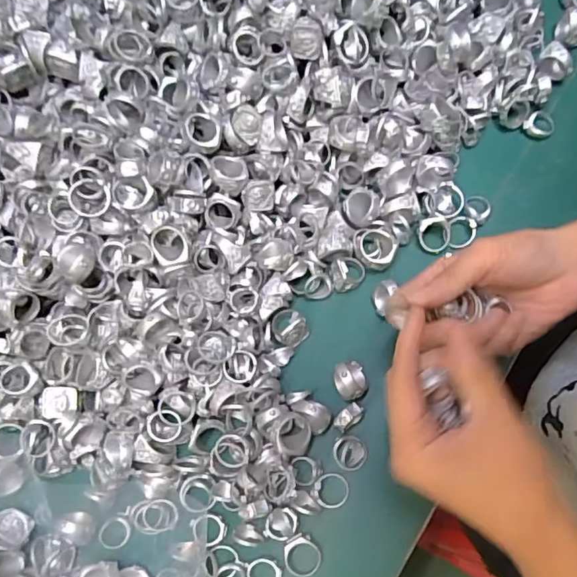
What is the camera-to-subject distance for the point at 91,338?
0.368m

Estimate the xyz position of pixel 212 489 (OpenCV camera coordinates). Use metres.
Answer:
(-0.051, 0.139, 0.343)

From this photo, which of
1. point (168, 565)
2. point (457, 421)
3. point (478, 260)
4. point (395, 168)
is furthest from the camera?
point (395, 168)

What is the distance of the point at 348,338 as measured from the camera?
1.240 feet

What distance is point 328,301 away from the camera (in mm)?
392

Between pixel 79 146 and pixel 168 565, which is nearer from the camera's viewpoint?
pixel 168 565

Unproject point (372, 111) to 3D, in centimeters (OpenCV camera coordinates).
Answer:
(6.6, -12.8, 41.4)

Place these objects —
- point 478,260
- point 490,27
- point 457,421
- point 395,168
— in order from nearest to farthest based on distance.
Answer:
point 457,421, point 478,260, point 395,168, point 490,27

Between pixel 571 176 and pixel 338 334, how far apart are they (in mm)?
220

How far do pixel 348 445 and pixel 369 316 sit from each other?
9.9cm

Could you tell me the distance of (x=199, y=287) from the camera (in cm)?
36.7

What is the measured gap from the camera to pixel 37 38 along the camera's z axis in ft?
1.345

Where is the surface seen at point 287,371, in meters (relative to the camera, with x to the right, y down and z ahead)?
(0.001, 0.062, 0.370)

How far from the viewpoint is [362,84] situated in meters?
0.416

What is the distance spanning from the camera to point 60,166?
379 millimetres

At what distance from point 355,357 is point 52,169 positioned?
0.245 m

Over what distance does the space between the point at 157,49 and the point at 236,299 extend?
0.186 m

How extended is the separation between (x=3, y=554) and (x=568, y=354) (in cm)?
41.9

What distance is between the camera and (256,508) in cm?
32.7

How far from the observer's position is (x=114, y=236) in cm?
38.2

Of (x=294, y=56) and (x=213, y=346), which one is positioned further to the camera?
(x=294, y=56)

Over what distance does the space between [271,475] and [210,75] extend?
0.940 feet

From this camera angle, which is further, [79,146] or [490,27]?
[490,27]
